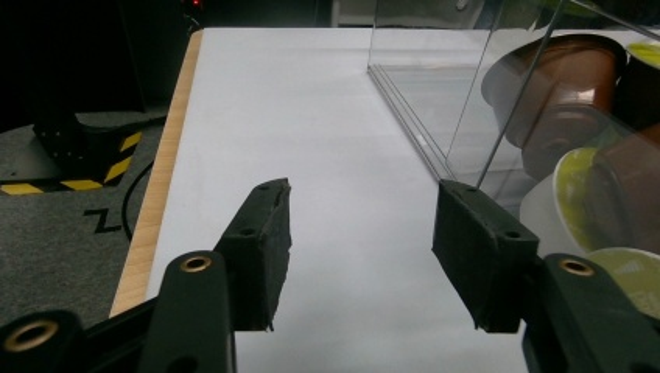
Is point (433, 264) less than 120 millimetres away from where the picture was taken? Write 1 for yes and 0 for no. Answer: 0
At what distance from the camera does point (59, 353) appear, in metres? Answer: about 0.047 metres
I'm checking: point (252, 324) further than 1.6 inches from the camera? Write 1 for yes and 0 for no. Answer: 1
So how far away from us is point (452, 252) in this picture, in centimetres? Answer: about 9.2 centimetres
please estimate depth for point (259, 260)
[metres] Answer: about 0.073 metres
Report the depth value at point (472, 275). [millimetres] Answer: about 81 millimetres
